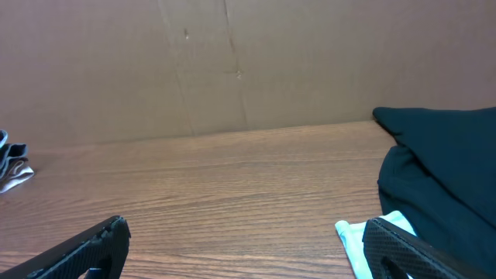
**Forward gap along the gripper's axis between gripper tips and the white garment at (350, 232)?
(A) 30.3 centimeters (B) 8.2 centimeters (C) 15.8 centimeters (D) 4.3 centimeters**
C

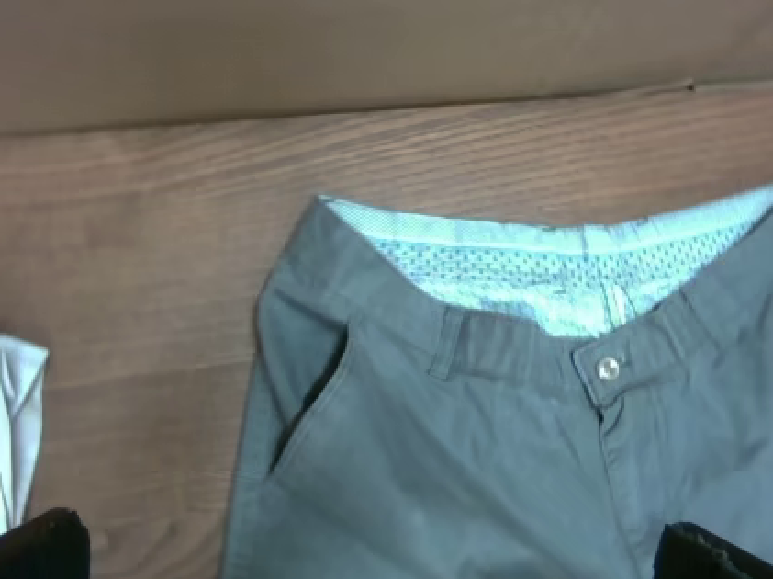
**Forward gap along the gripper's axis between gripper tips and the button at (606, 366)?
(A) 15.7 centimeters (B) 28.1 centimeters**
B

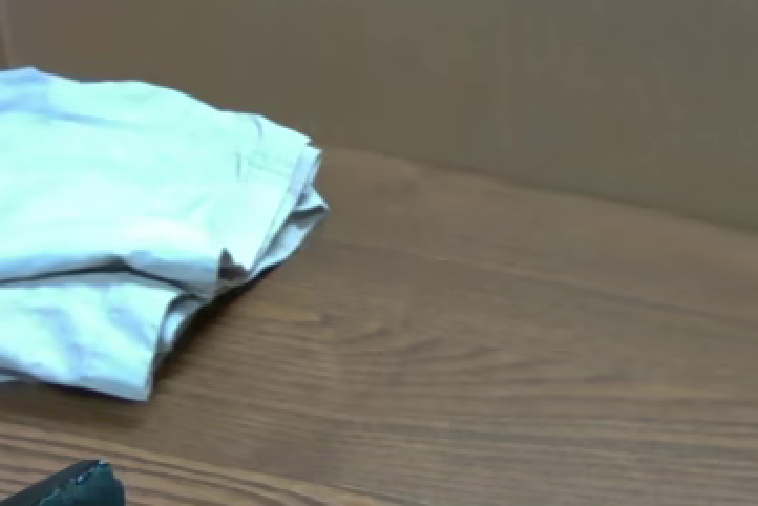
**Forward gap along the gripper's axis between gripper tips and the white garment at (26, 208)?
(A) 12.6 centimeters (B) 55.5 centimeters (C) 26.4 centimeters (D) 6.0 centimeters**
C

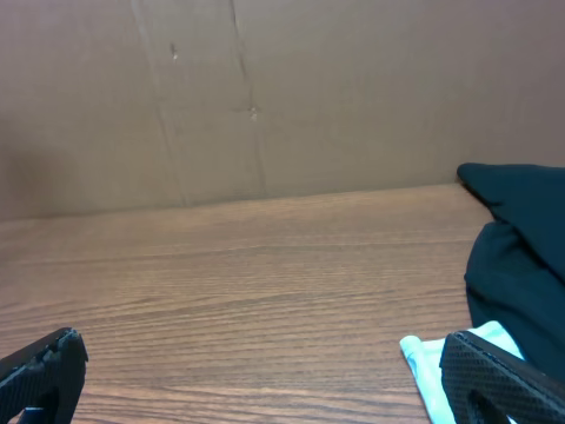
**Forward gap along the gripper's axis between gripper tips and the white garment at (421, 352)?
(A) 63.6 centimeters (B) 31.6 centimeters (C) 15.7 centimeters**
C

